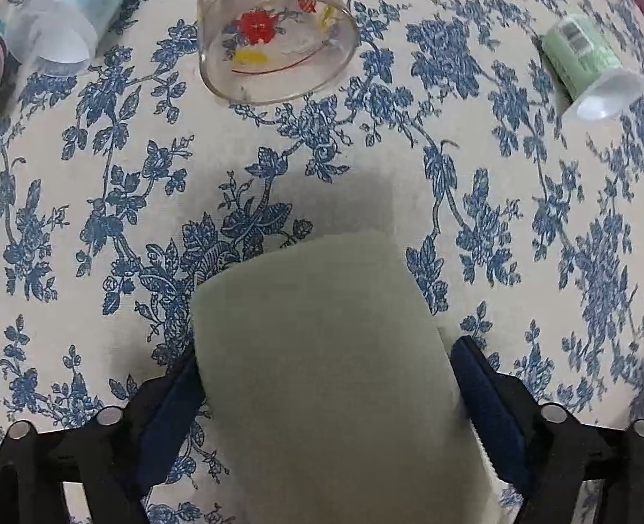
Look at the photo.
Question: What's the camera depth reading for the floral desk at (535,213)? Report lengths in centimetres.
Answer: 17.1 centimetres.

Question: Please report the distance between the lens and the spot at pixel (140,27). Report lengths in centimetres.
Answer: 15.1 centimetres.

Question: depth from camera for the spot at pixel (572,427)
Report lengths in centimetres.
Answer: 6.3 centimetres.

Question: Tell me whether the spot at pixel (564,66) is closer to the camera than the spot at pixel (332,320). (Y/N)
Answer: N.

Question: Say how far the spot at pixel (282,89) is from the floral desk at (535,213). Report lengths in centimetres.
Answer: 15.0 centimetres.

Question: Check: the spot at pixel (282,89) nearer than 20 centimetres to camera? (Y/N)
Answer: Y.

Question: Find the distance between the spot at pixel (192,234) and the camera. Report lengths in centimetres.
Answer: 14.5 centimetres.

